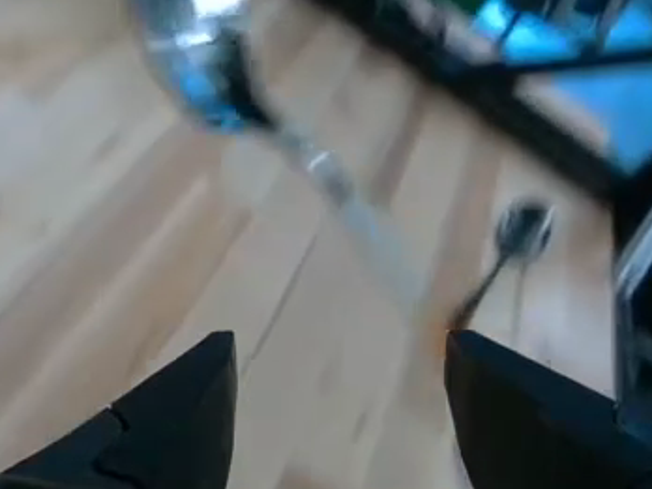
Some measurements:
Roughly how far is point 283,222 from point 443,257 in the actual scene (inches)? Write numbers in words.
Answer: six inches
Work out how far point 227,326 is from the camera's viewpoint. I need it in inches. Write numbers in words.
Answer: fourteen inches
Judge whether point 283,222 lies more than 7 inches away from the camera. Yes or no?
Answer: yes
